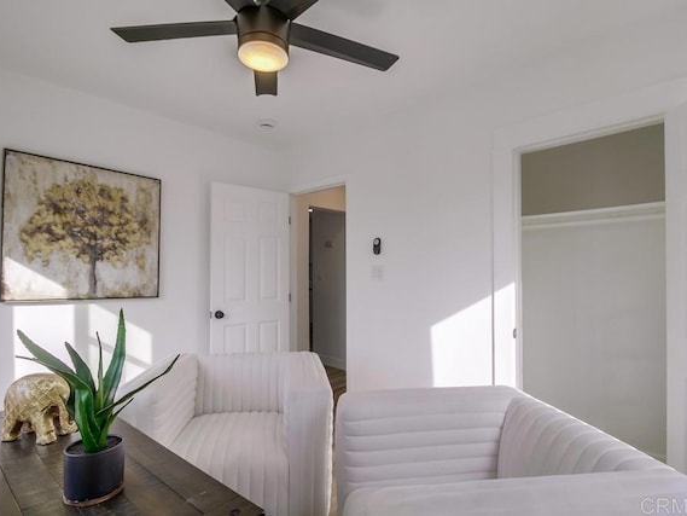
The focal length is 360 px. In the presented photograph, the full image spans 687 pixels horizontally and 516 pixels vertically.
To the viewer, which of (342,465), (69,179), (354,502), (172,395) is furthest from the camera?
(69,179)

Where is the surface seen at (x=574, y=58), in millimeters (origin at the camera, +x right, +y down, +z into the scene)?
(1252, -1085, 1996)

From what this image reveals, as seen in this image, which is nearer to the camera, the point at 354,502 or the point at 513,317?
the point at 354,502

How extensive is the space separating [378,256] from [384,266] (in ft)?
0.32

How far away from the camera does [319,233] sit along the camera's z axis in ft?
17.5

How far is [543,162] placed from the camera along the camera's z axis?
297 cm

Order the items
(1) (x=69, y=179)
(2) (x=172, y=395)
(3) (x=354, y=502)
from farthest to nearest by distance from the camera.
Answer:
(1) (x=69, y=179) > (2) (x=172, y=395) > (3) (x=354, y=502)

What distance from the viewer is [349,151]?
3.07 meters

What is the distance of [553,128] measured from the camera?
80.5 inches

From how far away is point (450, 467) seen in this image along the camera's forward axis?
4.38 feet

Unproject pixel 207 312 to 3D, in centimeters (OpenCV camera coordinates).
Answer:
(-119, 47, 306)

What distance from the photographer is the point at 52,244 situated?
2.26 m

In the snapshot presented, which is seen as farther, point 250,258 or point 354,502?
point 250,258

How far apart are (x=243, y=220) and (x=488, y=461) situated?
258cm

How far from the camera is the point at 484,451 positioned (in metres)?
1.37

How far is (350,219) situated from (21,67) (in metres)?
2.38

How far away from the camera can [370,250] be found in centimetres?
288

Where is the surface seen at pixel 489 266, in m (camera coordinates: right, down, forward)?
(0.91, 0.05, 2.26)

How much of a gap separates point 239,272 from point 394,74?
2.00 meters

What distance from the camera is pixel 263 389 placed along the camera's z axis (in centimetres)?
203

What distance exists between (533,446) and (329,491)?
3.07 feet

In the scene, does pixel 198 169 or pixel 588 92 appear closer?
pixel 588 92

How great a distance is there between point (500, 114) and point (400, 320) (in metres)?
1.53
